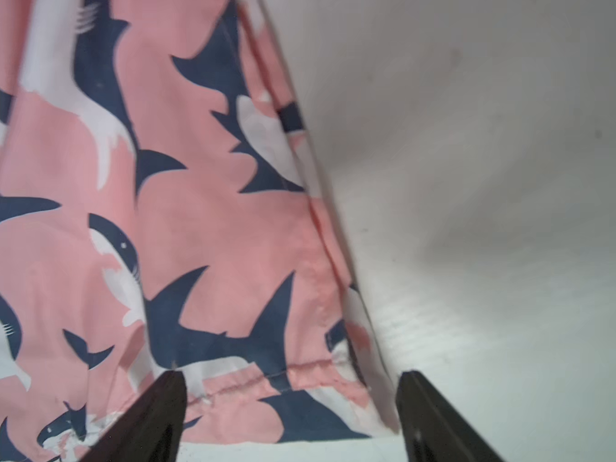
How far ahead, along the approach direction, is the leg hem at pixel x=277, y=377 from the gripper fingers? Use a full sentence.
Answer:
The remaining forward travel before the fingers are even with the leg hem at pixel x=277, y=377 is 4.4 centimeters.
How far to the left or right of where the gripper is pointing is the leg hem at pixel x=277, y=377? Use a full sentence.
Answer:
Lining my fingers up with the leg hem at pixel x=277, y=377 takes a sideways move of 0.7 centimeters to the left.
